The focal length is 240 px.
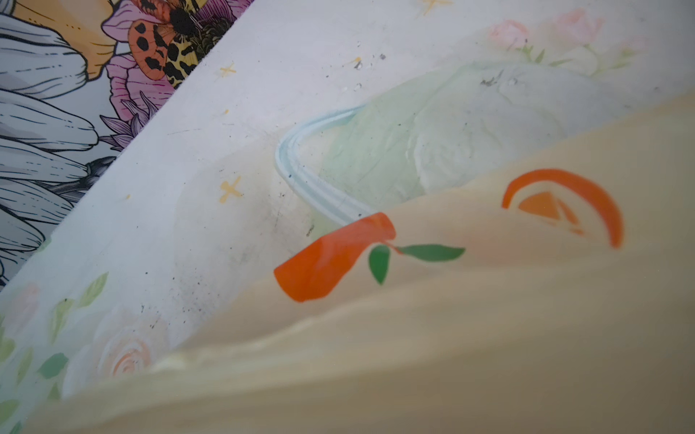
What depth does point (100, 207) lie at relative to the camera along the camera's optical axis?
230mm

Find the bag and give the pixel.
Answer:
[451, 319]

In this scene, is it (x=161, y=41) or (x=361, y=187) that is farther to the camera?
(x=161, y=41)

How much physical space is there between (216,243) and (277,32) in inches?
8.23

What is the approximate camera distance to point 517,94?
15.2 centimetres

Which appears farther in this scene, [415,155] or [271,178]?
[271,178]

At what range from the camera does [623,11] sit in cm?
15.1

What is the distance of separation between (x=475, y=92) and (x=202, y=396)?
0.253 metres

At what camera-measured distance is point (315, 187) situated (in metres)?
0.170

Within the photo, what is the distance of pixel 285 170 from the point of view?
0.599 ft

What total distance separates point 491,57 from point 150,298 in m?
0.288

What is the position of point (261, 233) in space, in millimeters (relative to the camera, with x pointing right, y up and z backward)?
(-55, -3, -170)

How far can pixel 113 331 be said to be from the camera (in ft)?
0.580

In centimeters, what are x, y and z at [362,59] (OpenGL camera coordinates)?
(1.8, 13.1, -20.0)

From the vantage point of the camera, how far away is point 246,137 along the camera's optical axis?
0.206m

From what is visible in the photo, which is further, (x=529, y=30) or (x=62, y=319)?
(x=62, y=319)

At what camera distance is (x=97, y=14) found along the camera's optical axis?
243 millimetres
